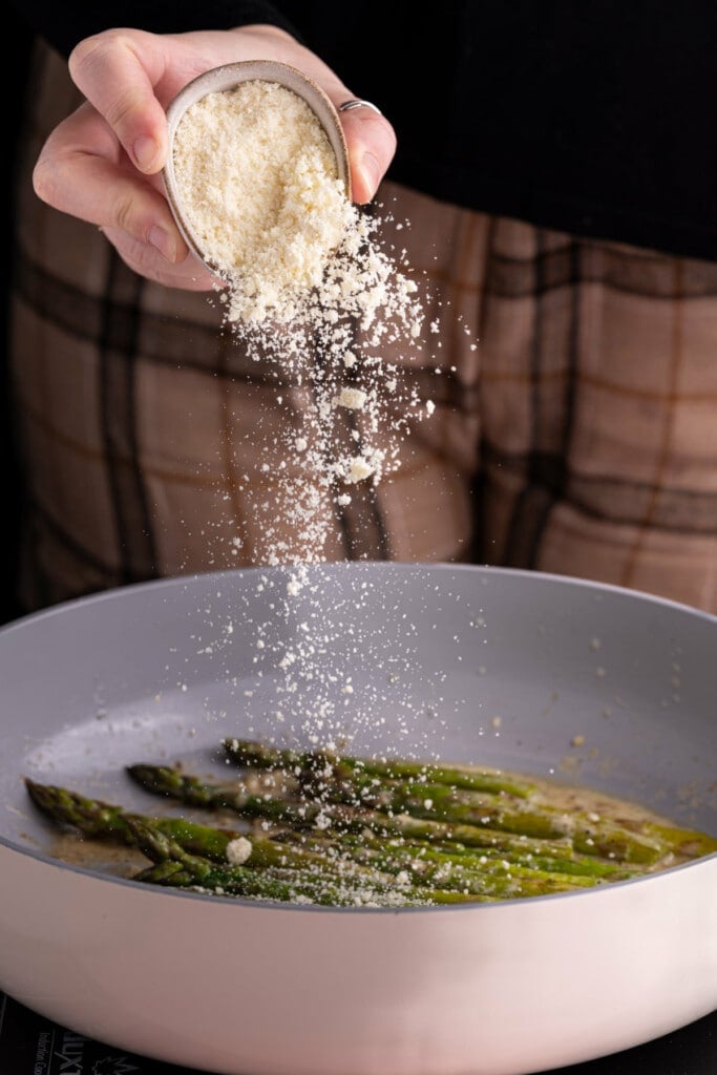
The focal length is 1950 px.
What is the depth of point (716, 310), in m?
0.812
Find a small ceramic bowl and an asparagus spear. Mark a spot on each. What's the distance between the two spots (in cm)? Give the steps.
Small ceramic bowl: pixel (229, 82), depth ≈ 61.2 cm
Asparagus spear: pixel (416, 808), depth ≈ 62.9 cm
Offset across the image ≈ 23.8 cm
Depth offset = 62.9 − 61.2 = 1.7 cm
Total distance = √(offset across the image² + depth offset²) = √(23.8² + 1.7²) = 23.9 cm
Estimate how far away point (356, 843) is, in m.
0.604
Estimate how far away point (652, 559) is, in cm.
87.0
